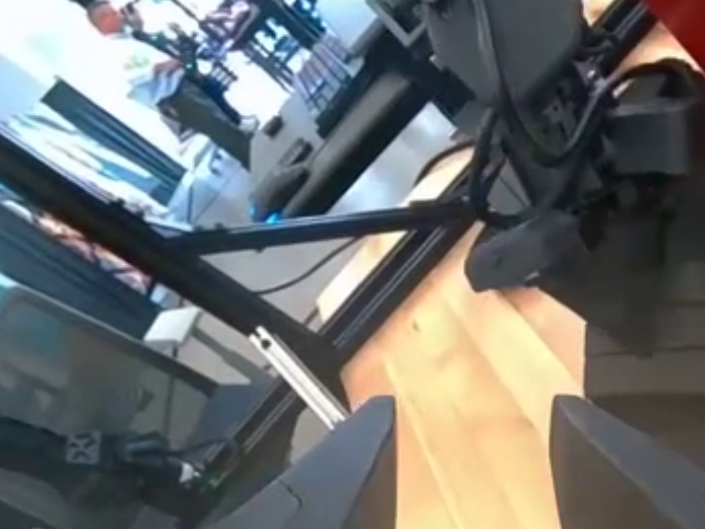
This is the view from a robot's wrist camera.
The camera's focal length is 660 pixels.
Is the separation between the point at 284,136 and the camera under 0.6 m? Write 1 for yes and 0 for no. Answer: 0
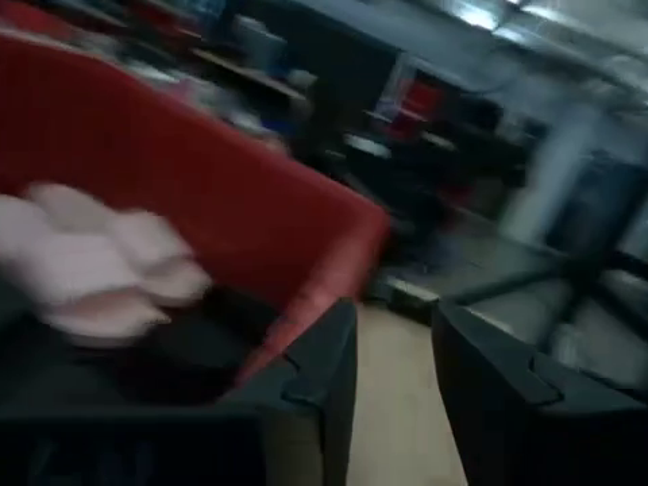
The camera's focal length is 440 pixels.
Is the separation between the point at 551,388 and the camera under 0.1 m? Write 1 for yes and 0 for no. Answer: 1
